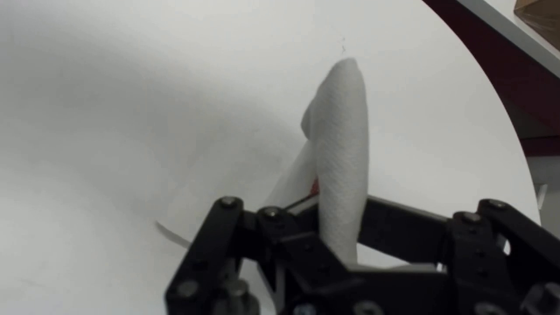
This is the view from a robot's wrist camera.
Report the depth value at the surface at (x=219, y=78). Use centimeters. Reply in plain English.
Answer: The estimated depth of the surface at (x=219, y=78) from the camera is 36.0 centimeters.
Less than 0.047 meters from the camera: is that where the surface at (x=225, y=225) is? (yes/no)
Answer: no
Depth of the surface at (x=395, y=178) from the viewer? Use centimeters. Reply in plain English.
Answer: Measured from the camera, the surface at (x=395, y=178) is 42.4 centimeters away.
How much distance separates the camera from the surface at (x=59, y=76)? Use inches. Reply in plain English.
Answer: The surface at (x=59, y=76) is at a depth of 12.4 inches.
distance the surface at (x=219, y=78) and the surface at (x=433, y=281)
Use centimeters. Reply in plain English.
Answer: Straight-line distance, the surface at (x=219, y=78) to the surface at (x=433, y=281): 31.8 centimeters.
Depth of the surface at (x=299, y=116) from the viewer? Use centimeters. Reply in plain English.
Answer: The depth of the surface at (x=299, y=116) is 38.6 centimeters.
